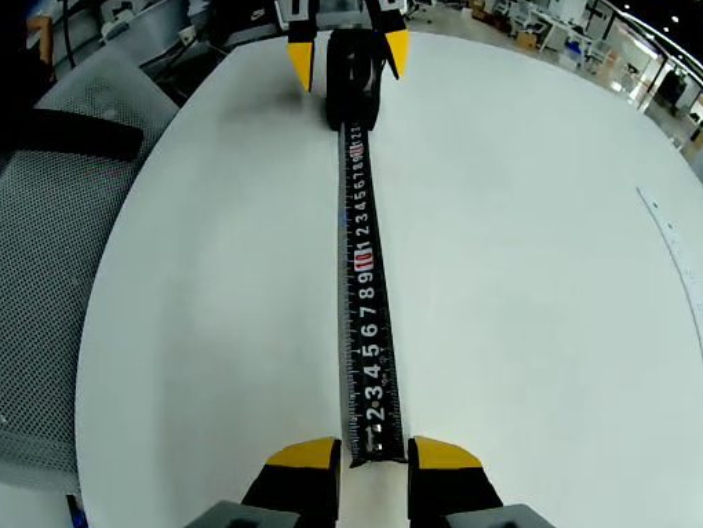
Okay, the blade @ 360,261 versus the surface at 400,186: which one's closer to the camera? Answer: the blade @ 360,261
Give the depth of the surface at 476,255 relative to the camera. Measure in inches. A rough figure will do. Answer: 7in
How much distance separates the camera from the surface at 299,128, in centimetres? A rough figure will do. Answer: 24cm
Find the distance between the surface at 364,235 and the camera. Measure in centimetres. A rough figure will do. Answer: 17cm
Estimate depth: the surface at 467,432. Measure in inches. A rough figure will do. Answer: 5in
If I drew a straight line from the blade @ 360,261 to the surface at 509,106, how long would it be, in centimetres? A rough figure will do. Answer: 27cm
